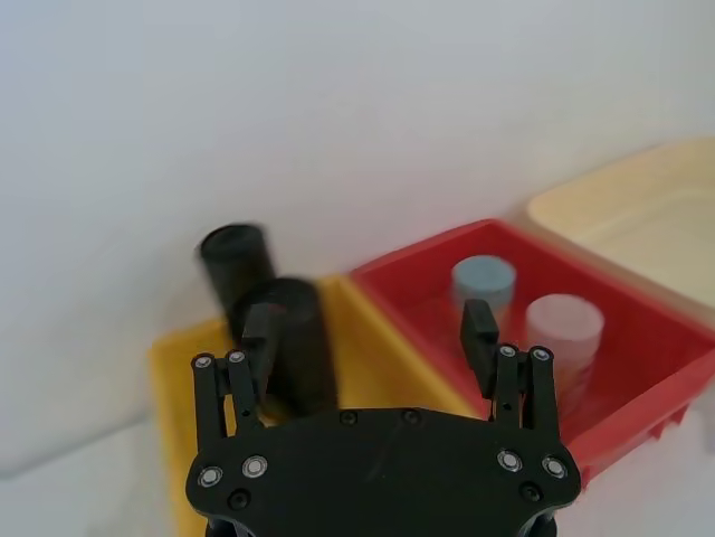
what depth is the spot at (273, 242) at
(in mm)
359 millimetres

Can you estimate how far the spot at (475, 311) is from the spot at (273, 242) (mm)?
225 millimetres

Which of the two, the spot at (75, 404) or the spot at (68, 36), is further from the camera?
the spot at (75, 404)

Range to the spot at (693, 128) (mm)?
603 millimetres

Tell me the distance between the camera and the spot at (540, 284). (in mm)
424 millimetres

How far is it from the spot at (693, 128) over to the spot at (102, 175) (mm)?
721 millimetres

Tell me the distance from the viewpoint to the spot at (102, 175). (in mm)
275 millimetres

